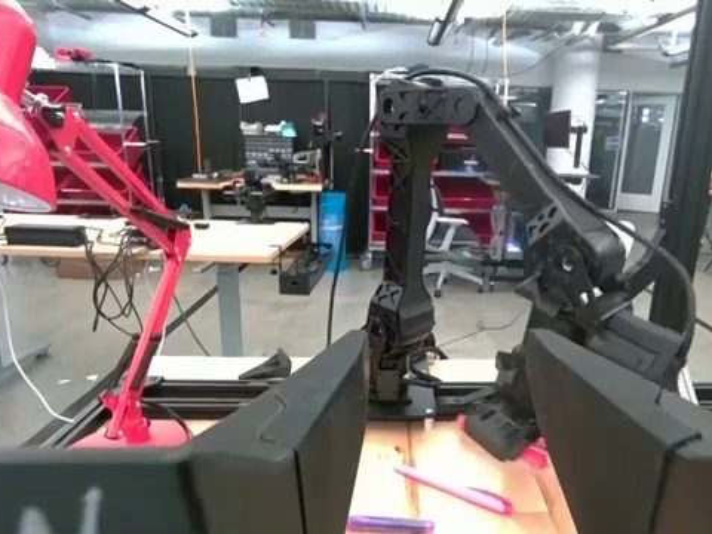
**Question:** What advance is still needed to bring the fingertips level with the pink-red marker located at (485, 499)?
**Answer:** approx. 11.3 in

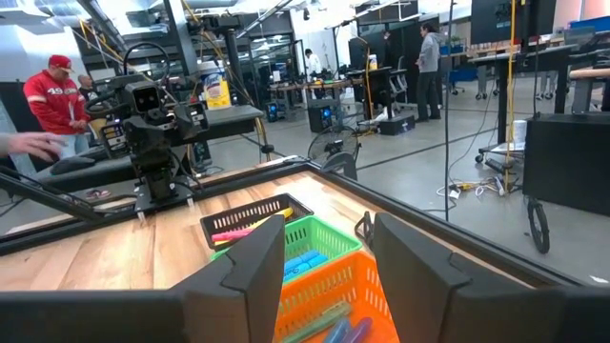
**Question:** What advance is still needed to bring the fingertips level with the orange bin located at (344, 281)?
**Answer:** approx. 7.1 in

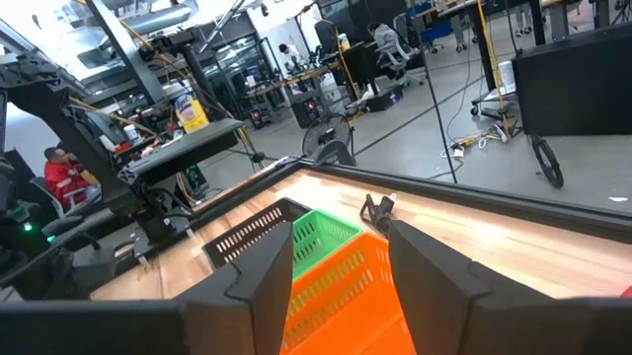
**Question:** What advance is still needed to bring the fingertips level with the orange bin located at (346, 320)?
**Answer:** approx. 5.9 in

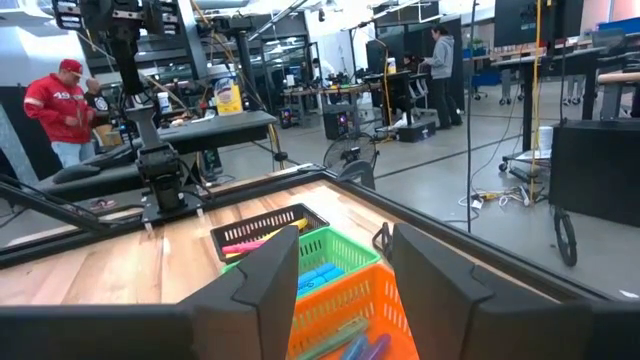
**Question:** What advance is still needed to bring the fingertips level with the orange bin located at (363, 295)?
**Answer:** approx. 7.1 in

